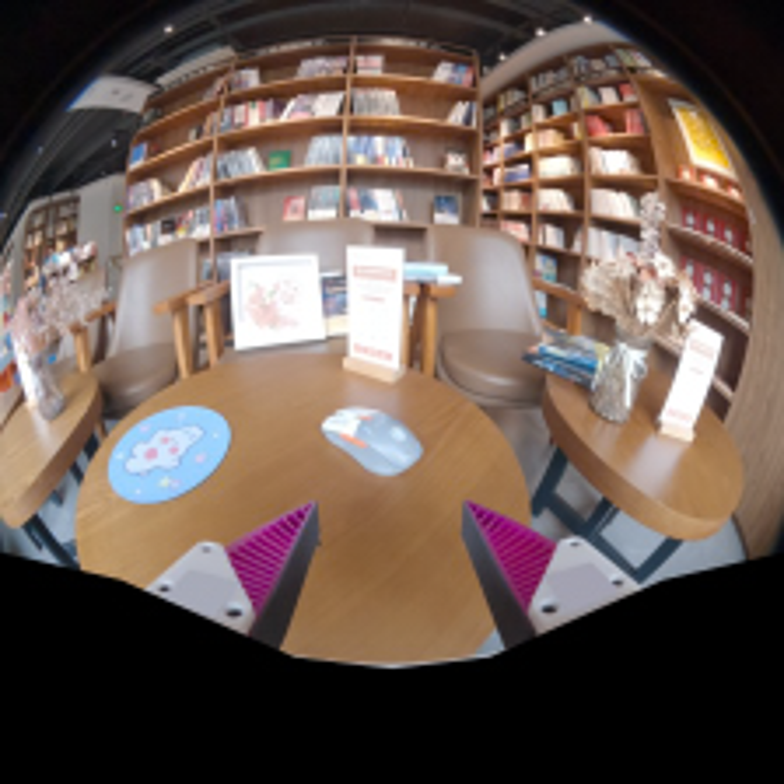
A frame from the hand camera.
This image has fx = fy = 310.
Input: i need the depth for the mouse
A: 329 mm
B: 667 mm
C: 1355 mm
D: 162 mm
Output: A
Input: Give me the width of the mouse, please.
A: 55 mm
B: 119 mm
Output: A
